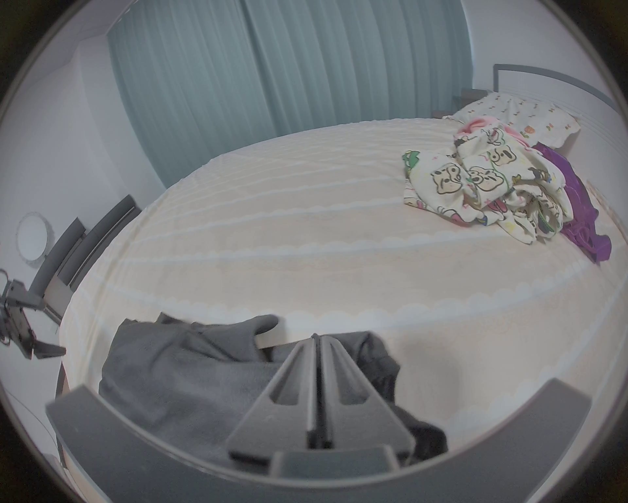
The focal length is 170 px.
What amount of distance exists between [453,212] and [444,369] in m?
0.154

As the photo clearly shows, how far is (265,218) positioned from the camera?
24.3 cm

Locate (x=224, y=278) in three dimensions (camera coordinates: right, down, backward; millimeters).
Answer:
(-100, 30, -176)

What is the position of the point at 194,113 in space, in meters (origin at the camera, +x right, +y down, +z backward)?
(-1.112, -1.291, -1.092)

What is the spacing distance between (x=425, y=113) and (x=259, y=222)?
156.7 cm

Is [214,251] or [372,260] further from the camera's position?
[214,251]

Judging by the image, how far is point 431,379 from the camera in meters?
0.077

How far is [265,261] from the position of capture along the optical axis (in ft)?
0.594

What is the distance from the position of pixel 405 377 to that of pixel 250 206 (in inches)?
12.16

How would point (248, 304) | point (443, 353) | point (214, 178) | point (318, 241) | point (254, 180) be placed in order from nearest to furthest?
point (443, 353) → point (248, 304) → point (318, 241) → point (254, 180) → point (214, 178)

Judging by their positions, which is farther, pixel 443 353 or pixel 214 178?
pixel 214 178

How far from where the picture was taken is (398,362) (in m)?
0.089

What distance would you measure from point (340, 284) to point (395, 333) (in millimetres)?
59

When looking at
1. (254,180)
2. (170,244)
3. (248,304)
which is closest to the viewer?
(248,304)

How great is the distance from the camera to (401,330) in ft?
0.342

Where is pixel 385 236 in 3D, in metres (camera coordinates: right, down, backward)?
(0.075, -0.016, -0.169)

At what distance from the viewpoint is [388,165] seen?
0.293 meters

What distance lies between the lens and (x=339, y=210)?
0.717 ft

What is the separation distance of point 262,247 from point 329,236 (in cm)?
8.0

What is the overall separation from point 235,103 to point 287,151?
1.163 metres

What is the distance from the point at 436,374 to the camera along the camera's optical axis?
78 mm

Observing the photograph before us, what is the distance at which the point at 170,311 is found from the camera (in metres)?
0.157

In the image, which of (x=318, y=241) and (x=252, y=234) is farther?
(x=252, y=234)
